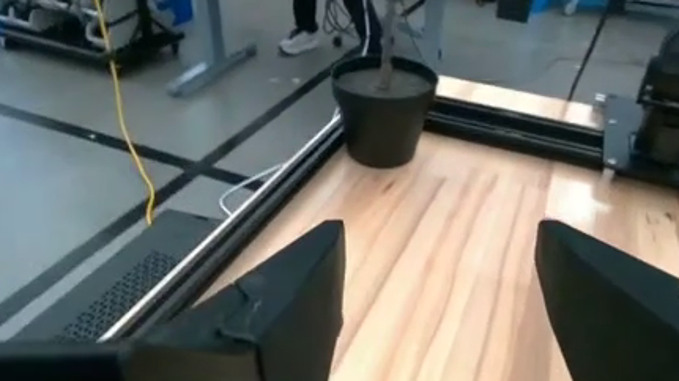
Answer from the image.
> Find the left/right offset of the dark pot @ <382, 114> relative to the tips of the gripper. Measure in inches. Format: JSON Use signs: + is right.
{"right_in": -1.1}
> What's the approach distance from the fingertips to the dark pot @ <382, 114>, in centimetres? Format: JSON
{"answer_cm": 42.6}
